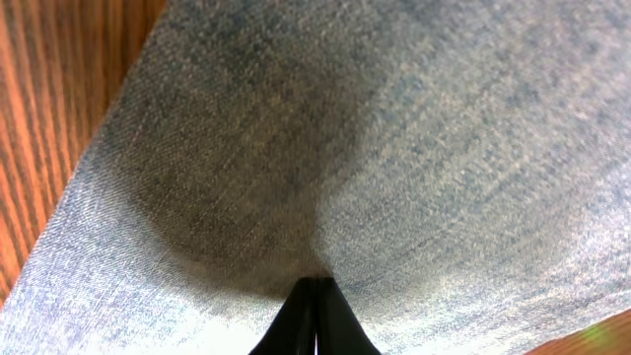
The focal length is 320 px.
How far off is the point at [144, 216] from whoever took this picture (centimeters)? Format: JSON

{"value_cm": 7.0}

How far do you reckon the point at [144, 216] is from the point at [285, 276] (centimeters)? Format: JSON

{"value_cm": 3.9}

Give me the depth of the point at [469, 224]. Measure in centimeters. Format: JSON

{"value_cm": 7.7}

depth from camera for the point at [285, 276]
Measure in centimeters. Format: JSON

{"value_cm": 8.7}

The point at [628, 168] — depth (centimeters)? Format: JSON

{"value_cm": 6.8}

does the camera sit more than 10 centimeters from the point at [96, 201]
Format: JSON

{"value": false}

